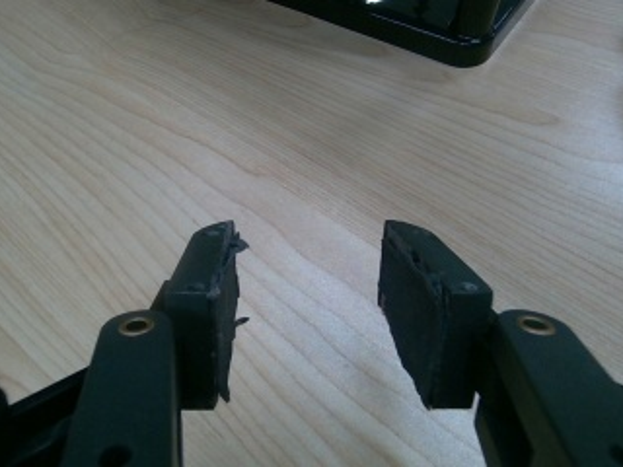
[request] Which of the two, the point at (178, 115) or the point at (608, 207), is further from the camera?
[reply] The point at (178, 115) is deeper.
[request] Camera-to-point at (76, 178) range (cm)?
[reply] About 19.4 cm.
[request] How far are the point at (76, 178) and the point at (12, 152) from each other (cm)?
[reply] Somewhere around 4.7 cm.
